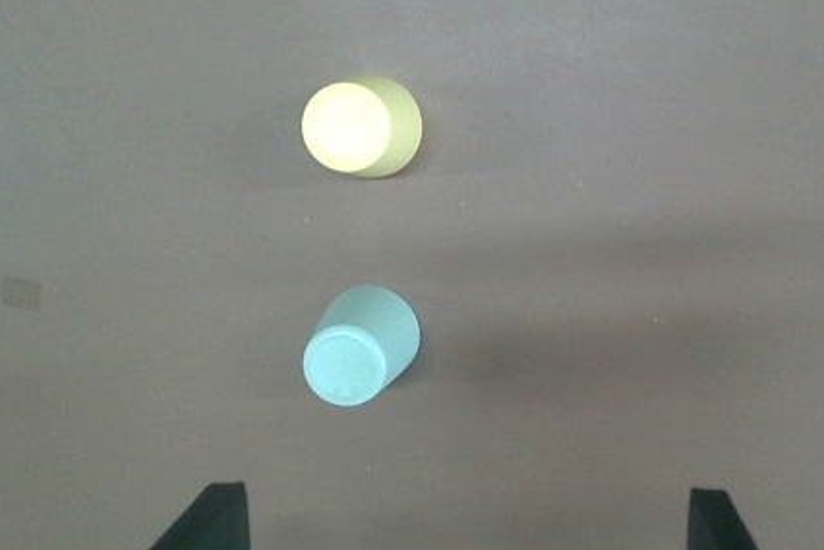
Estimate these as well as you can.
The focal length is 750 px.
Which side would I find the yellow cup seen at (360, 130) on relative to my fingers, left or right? left
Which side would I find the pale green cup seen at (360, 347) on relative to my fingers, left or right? left
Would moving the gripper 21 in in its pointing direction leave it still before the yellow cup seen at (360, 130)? no
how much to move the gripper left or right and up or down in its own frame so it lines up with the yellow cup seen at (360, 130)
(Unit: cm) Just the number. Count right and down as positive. [-9, -9]
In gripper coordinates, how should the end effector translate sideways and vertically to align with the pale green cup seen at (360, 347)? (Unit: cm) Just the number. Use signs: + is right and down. [-9, 5]
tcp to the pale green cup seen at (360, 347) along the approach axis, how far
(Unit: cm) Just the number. 32
